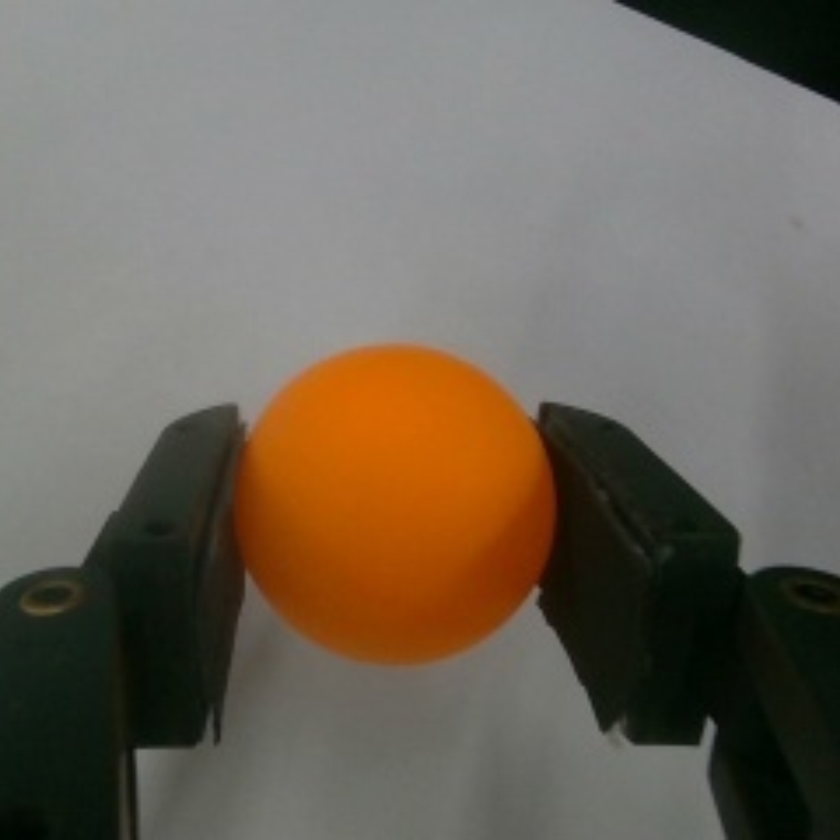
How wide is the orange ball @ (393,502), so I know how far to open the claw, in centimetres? The orange ball @ (393,502): about 3.5 cm.
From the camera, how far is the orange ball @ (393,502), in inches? Around 2.8 in.
